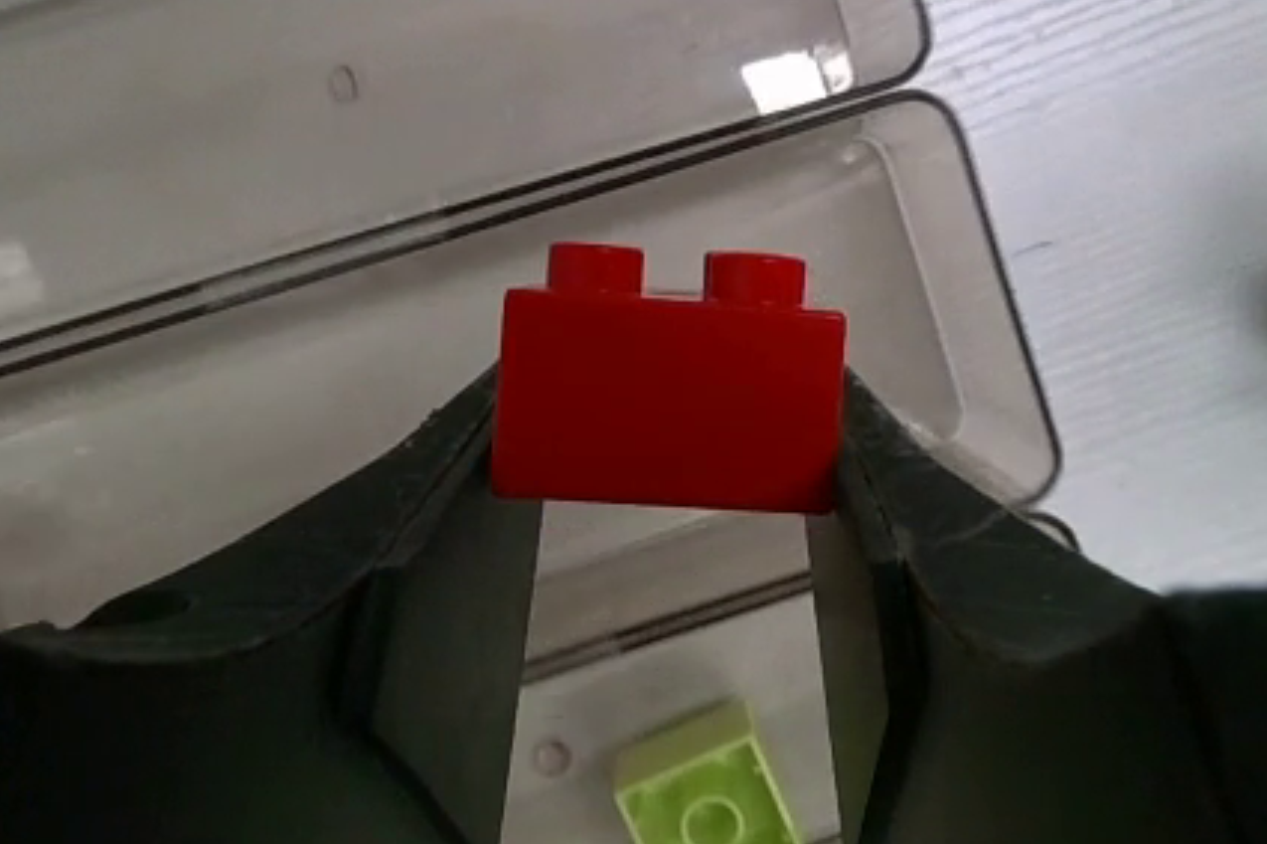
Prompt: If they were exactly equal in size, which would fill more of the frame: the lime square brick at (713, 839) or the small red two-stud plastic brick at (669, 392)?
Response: The small red two-stud plastic brick.

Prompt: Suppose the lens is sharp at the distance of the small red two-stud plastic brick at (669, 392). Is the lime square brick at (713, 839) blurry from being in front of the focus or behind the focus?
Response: Behind the focus.

